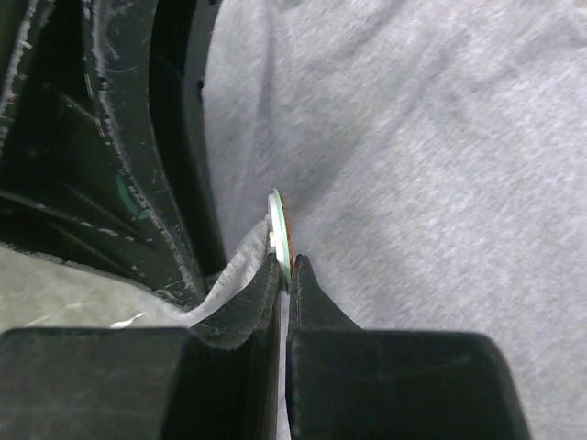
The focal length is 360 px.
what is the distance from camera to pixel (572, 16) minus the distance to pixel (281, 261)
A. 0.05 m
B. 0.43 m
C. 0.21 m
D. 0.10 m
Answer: D
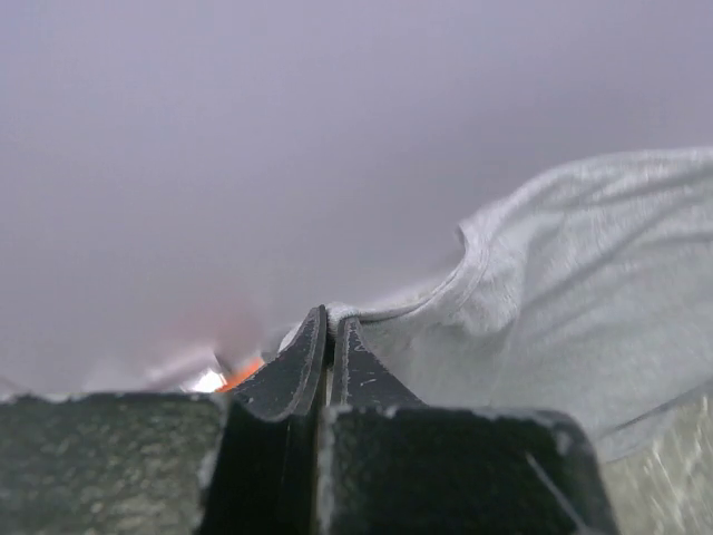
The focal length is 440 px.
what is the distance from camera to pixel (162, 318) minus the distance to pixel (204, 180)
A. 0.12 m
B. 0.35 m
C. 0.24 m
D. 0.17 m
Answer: A
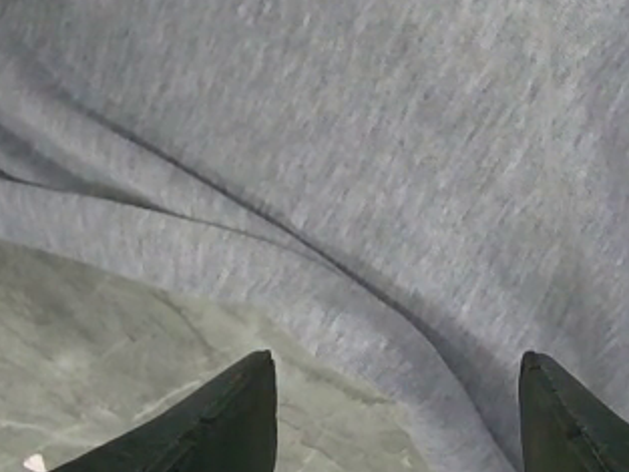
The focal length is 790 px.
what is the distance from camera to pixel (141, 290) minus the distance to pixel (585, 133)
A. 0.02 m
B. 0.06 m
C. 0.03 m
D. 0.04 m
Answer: B
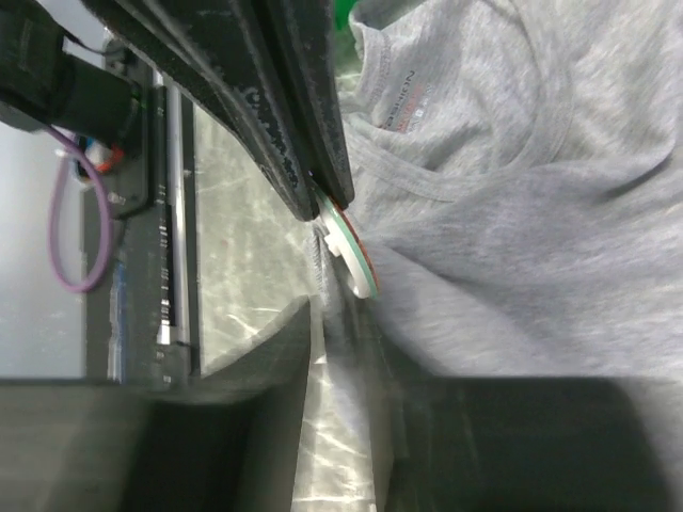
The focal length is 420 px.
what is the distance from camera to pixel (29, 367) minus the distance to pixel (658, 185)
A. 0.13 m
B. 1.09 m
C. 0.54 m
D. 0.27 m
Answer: D
